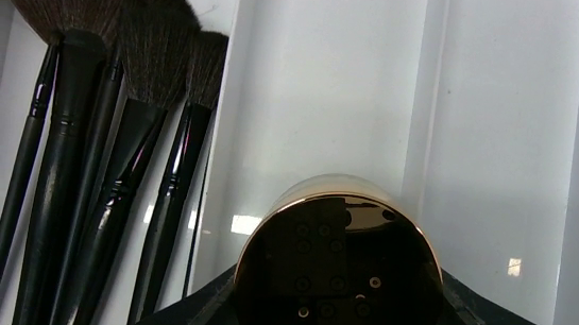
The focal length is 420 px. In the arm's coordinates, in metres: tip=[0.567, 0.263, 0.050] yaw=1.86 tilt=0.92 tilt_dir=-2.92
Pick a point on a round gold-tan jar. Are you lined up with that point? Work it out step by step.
Round gold-tan jar: pixel (336, 277)
Spot straight below the gripper: (336, 270)
Error right in the image ≈ -0.002 m
Error up in the image ≈ 0.001 m
Image right, in the arm's axes = (cos(yaw), sin(yaw)) = (cos(1.86), sin(1.86)) = (-0.285, 0.958)
Image up, in the arm's axes = (-sin(yaw), cos(yaw)) = (-0.958, -0.285)
Move = error right × image right + error up × image up = -0.002 × (-0.285, 0.958) + 0.001 × (-0.958, -0.285) = (0.000, -0.002) m
Target = tip + move = (0.567, 0.263) + (0.000, -0.002) = (0.567, 0.261) m
Length of the move = √(0.000² + (-0.002)²) = 0.002 m
Lined up (within 0.02 m)? 0.002 < 0.02, so yes
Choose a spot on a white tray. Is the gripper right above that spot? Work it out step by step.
White tray: pixel (511, 118)
Spot straight below the gripper: (336, 270)
Error right in the image ≈ 0.086 m
Error up in the image ≈ 0.067 m
Image right, in the arm's axes = (cos(yaw), sin(yaw)) = (cos(1.86), sin(1.86)) = (-0.285, 0.958)
Image up, in the arm's axes = (-sin(yaw), cos(yaw)) = (-0.958, -0.285)
Move = error right × image right + error up × image up = 0.086 × (-0.285, 0.958) + 0.067 × (-0.958, -0.285) = (-0.089, 0.063) m
Target = tip + move = (0.567, 0.263) + (-0.089, 0.063) = (0.478, 0.326) m
Length of the move = √((-0.089)² + 0.063²) = 0.109 m
Lined up (within 0.02 m)? 0.109 ≥ 0.02, so no
